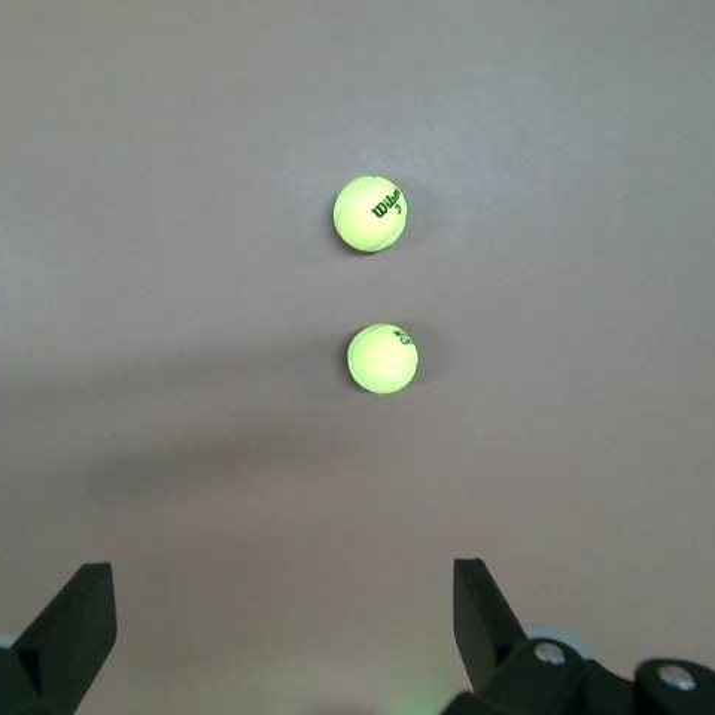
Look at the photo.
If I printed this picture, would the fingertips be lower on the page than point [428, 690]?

No.

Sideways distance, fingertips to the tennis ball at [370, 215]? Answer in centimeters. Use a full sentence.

Taken left-right from the claw, the tennis ball at [370, 215] is located 5.6 cm right.

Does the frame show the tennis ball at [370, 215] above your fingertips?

Yes.

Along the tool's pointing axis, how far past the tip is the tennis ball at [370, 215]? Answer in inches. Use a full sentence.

Only counting the approach direction, the tennis ball at [370, 215] is forward of the fingertip plane by 14.4 in.

